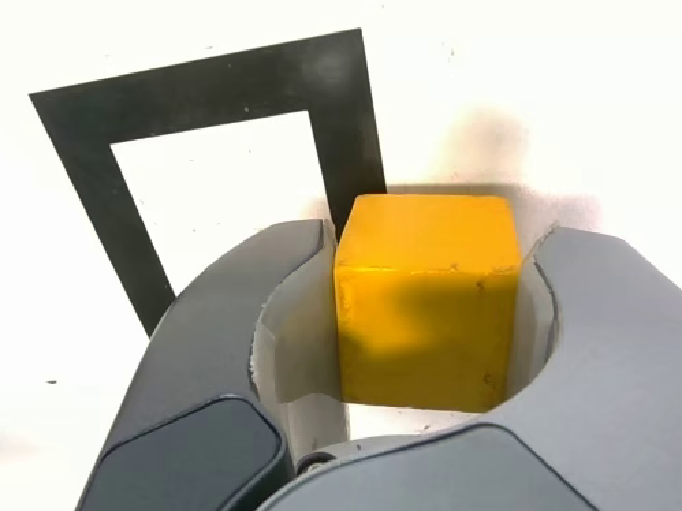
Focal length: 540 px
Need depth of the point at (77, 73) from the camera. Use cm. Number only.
14.9

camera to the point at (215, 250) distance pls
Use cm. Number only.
17.7

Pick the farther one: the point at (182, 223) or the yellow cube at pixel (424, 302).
point at (182, 223)

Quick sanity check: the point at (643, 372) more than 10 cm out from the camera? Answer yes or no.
No.

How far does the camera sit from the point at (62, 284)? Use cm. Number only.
19.1

